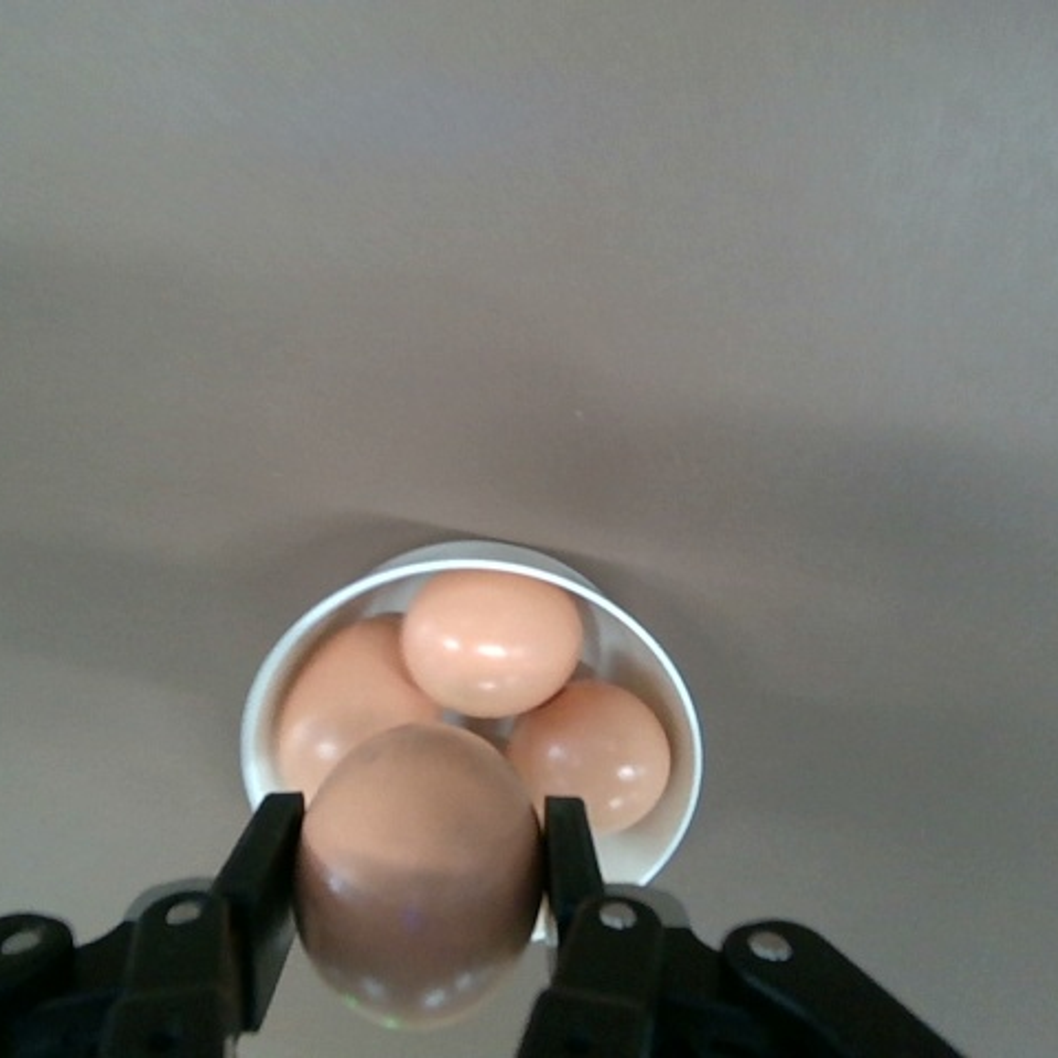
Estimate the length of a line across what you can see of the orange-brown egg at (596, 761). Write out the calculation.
Actual size ≈ 3.7 cm
Edge pixels: (555, 699), (636, 820)
Apparent size = √((636 - 555)² + (820 - 699)²) = 146 px
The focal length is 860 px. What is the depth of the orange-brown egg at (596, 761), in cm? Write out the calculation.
Depth = focal length · actual size / apparent size = 860 · 3.7 / 146 = 21.8 cm
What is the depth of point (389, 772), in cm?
15.1
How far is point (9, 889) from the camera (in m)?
0.301
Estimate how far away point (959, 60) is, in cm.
20.4
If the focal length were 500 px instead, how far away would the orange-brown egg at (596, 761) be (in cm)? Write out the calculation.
Depth = focal length · actual size / apparent size = 500 · 3.7 / 146 = 12.7 cm
